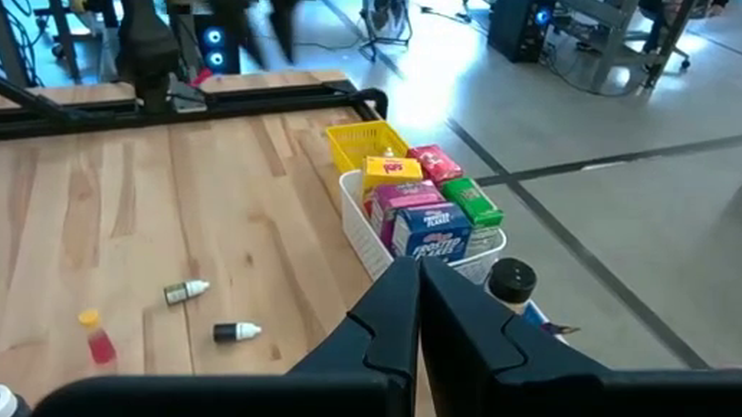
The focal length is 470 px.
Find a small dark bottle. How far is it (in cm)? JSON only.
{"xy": [511, 281], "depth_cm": 45.9}
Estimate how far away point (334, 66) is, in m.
3.135
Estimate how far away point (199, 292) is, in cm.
53.9
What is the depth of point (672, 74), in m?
3.651
